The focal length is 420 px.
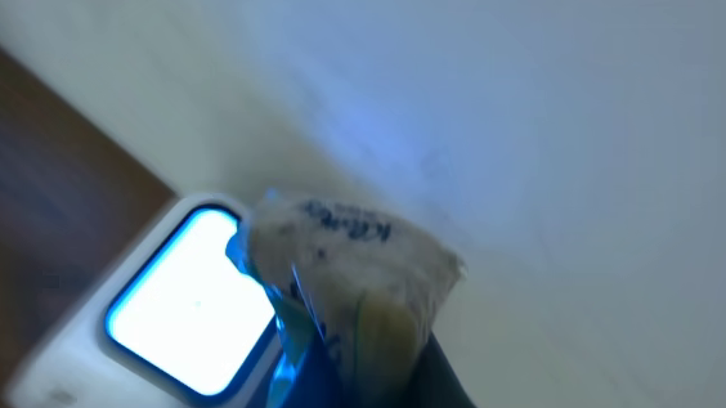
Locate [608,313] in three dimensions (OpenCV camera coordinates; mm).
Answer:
(154, 69, 262)

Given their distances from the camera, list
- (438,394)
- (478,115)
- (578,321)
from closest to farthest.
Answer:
1. (438,394)
2. (478,115)
3. (578,321)

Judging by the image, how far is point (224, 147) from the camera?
0.280 metres

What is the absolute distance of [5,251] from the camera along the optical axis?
0.232 metres

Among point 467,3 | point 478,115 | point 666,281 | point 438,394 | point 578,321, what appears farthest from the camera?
point 578,321

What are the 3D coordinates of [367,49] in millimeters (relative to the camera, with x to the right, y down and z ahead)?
(2, -79, 212)

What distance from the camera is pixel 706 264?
226mm

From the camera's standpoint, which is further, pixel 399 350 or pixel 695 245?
pixel 695 245

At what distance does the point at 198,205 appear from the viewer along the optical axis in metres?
0.230

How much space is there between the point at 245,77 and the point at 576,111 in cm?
18.0

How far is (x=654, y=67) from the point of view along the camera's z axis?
0.181 metres

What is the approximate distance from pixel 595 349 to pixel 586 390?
0.049 meters

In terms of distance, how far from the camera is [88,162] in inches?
11.19

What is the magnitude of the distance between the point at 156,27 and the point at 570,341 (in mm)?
334

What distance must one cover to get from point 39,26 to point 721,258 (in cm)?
43.3

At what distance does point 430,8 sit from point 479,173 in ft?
0.299

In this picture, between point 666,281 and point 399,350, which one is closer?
point 399,350

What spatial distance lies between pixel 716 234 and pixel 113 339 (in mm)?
303

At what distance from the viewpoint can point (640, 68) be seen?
18.3 cm

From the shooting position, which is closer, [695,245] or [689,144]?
[689,144]

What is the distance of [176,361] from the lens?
0.199m

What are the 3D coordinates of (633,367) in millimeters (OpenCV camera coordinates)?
(184, 111, 282)

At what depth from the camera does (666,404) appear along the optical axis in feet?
0.959
